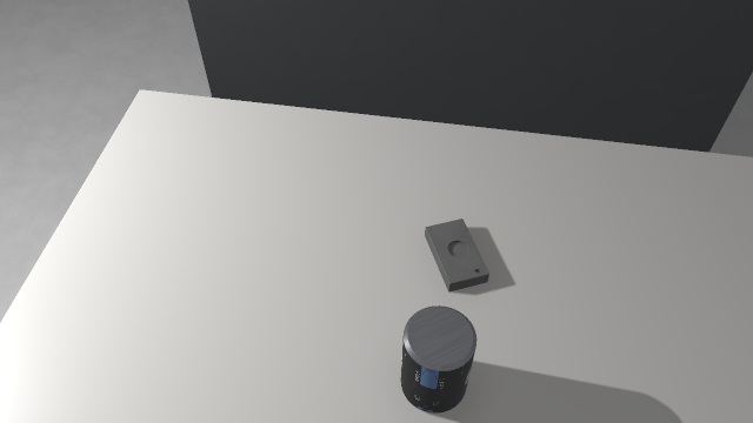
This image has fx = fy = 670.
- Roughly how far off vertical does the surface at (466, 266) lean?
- ~90°
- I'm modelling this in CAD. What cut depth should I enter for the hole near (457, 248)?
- ~4mm
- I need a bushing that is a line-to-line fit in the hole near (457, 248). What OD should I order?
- ~26mm
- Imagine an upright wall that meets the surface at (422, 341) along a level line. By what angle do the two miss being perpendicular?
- ~0°
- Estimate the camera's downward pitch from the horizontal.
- ~50°
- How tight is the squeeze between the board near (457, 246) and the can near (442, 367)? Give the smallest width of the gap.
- ~87mm
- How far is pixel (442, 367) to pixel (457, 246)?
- ~239mm
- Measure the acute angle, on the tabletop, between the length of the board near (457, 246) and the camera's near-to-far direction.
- ~16°
